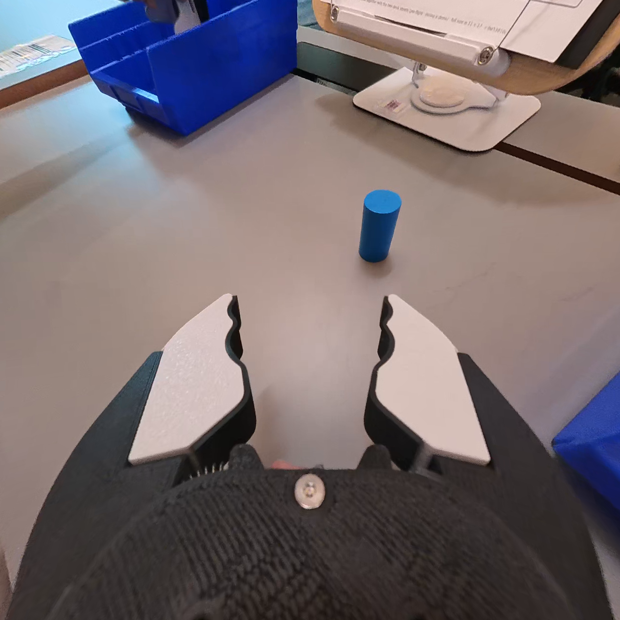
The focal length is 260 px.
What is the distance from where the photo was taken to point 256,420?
0.194 m

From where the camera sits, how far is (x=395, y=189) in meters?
0.306

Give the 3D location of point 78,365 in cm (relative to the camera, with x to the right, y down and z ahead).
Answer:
(-20.2, 4.8, 22.7)

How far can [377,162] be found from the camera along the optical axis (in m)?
0.333

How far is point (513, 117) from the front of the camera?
13.69 inches

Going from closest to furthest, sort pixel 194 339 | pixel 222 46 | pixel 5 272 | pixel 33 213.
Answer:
pixel 194 339
pixel 5 272
pixel 33 213
pixel 222 46

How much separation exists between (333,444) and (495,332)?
0.158 meters

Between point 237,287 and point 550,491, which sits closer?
point 550,491

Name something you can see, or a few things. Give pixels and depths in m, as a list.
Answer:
- grey table (168, 234): 0.298 m
- blue cylinder (378, 230): 0.220 m
- blue bin (201, 70): 0.360 m

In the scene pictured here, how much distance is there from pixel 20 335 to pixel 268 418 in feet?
0.839

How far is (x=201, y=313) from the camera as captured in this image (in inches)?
4.24

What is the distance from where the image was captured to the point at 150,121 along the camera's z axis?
432 millimetres

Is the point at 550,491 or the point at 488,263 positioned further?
the point at 488,263

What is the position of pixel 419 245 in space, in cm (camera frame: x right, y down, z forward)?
(11.0, -6.5, 26.2)

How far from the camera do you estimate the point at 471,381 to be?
0.078 m

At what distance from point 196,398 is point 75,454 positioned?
0.027m

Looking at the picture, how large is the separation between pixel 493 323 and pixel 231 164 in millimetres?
363

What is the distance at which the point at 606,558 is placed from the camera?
0.144m
